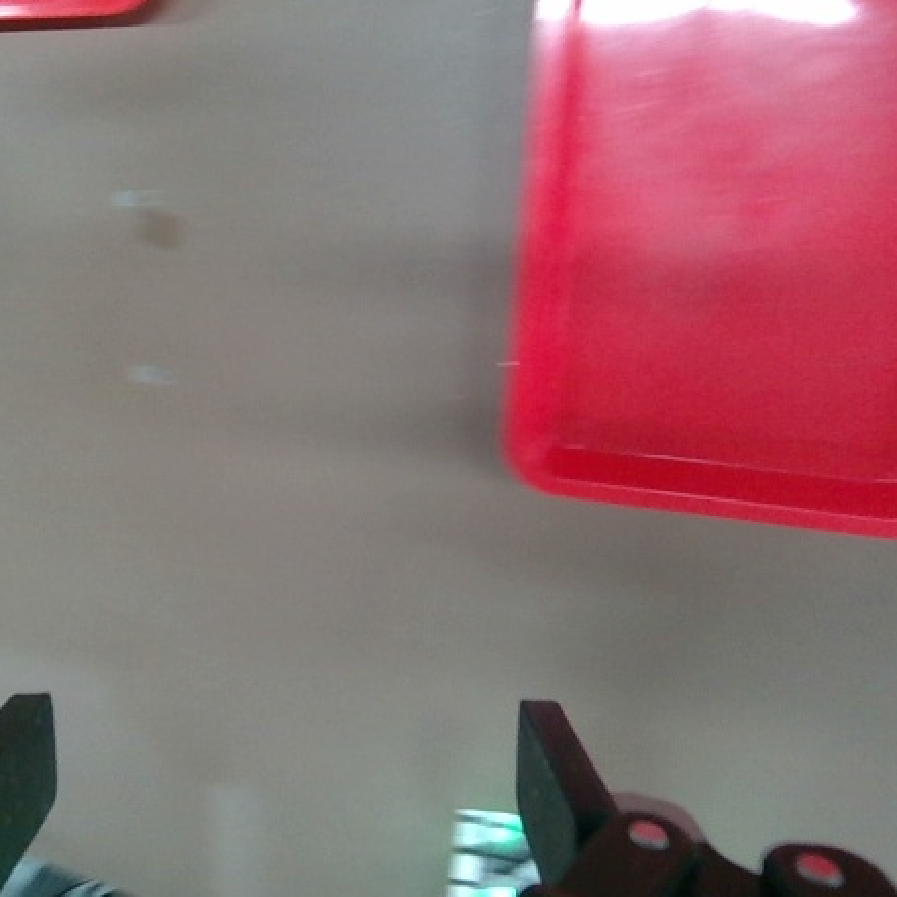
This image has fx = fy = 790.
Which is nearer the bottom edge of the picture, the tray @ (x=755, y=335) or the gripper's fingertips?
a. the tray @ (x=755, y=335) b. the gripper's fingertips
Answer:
b
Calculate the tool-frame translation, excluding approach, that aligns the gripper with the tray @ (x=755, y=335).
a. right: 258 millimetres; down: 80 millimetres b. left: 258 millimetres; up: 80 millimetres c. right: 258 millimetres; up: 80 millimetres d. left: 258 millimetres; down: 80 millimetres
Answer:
c
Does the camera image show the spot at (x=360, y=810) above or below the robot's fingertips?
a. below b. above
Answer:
a
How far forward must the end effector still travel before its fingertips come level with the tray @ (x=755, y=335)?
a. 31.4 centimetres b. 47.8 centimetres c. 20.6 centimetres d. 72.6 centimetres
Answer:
a
